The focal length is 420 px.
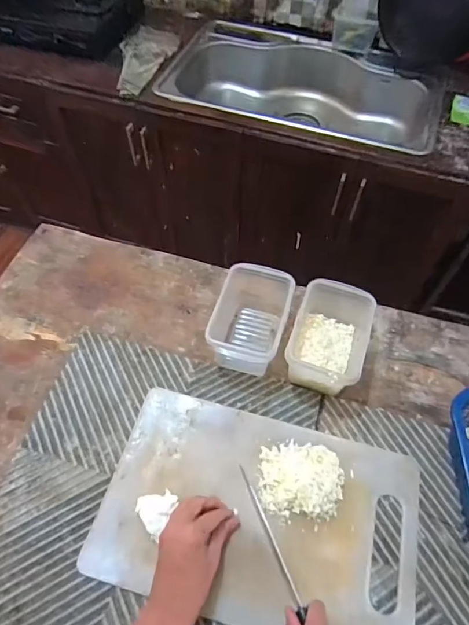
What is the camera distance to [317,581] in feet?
1.663

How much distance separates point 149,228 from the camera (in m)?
1.598

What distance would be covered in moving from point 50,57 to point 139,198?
52.5cm

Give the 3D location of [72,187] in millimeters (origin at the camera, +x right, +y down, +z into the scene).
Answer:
(-629, -487, 1633)

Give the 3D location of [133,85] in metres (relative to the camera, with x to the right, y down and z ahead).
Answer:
(-0.307, -0.691, 1.278)

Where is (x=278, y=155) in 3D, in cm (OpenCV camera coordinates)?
(14.2, -50.3, 134.9)

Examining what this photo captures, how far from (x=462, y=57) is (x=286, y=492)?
1.448 m

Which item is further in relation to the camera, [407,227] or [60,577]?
[407,227]

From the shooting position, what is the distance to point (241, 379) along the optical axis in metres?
0.651

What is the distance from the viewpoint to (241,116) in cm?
119.6

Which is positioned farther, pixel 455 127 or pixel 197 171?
pixel 197 171

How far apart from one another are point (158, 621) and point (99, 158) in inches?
54.97

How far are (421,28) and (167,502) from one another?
4.677ft

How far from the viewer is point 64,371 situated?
66.0 cm

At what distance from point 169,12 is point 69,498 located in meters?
1.709

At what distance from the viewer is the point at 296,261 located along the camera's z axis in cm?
150.3

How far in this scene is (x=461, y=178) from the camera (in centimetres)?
107.6

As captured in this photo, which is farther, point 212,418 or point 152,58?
point 152,58

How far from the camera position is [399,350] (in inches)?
27.14

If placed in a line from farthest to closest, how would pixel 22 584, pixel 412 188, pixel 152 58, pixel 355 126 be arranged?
pixel 355 126 → pixel 152 58 → pixel 412 188 → pixel 22 584

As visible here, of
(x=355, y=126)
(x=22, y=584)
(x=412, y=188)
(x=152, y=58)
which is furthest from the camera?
(x=355, y=126)

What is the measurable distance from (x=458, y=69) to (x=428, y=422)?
48.78 inches

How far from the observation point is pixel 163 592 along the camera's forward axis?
436 millimetres
